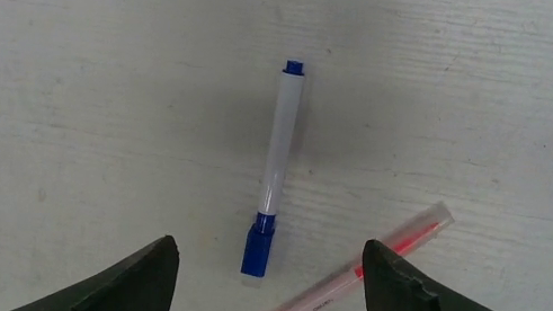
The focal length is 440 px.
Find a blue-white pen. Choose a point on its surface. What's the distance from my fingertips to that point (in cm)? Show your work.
Where the fingertips would meet: at (268, 251), depth ≈ 14.9 cm
Blue-white pen: at (260, 233), depth ≈ 21.5 cm
Forward = object depth − fingertip depth = 21.5 − 14.9 = 6.6 cm
Right of the fingertips ≈ -0.7 cm
Down from the fingertips ≈ -0.1 cm
Total distance = √(forward² + right² + down²) = √(6.6² + (-0.7)² + (-0.1)²) = 6.6 cm
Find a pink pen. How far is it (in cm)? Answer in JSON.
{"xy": [420, 229], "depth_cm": 21.3}
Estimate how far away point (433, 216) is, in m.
0.210
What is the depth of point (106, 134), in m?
0.218
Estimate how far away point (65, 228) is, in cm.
24.2
